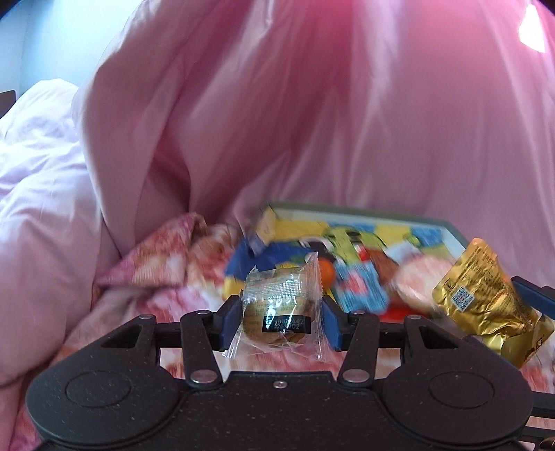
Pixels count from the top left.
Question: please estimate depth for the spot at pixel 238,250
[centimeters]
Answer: 28.5 centimetres

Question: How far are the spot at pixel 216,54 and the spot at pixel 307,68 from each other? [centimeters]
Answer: 19.9 centimetres

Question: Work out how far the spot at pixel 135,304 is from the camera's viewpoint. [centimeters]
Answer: 29.1 centimetres

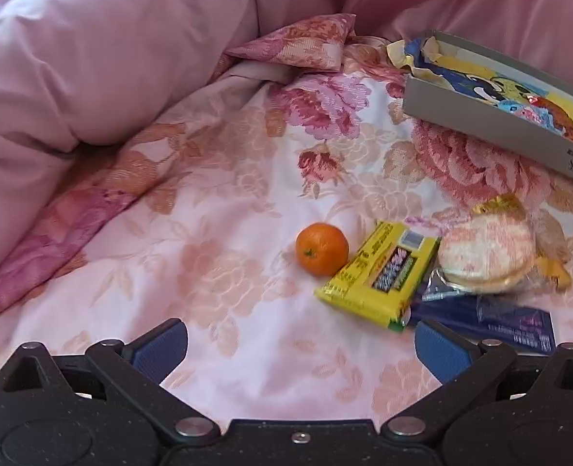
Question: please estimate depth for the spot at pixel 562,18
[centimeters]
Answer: 32.4 centimetres

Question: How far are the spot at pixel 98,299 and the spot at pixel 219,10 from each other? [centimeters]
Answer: 28.2 centimetres

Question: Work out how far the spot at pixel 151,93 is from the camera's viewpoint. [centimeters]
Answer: 29.9 centimetres

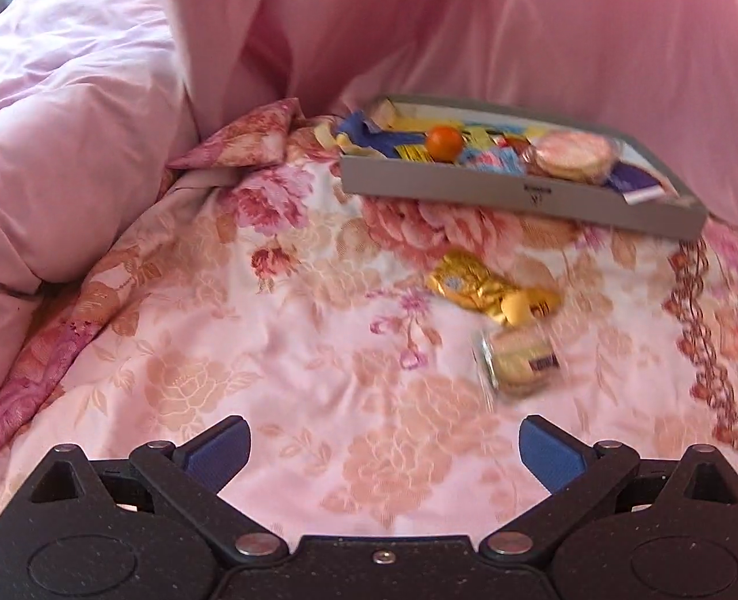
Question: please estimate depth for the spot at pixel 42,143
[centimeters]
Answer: 25.6 centimetres

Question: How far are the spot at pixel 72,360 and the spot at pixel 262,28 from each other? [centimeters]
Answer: 40.6 centimetres

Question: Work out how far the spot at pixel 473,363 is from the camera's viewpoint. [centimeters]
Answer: 30.5 centimetres

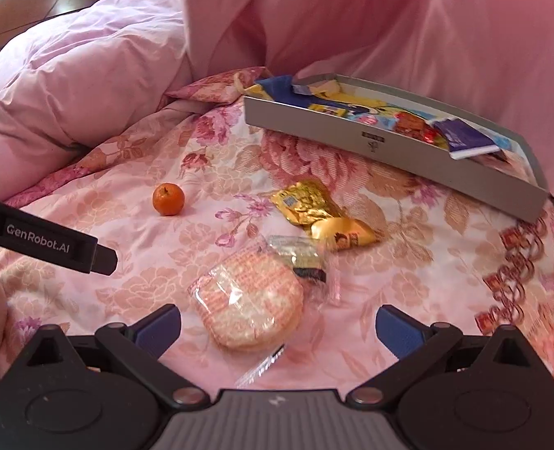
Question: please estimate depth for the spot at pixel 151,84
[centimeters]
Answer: 42.1 centimetres

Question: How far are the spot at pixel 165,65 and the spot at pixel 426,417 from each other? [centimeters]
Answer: 52.3 centimetres

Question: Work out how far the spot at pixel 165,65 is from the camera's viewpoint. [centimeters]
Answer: 42.1 centimetres

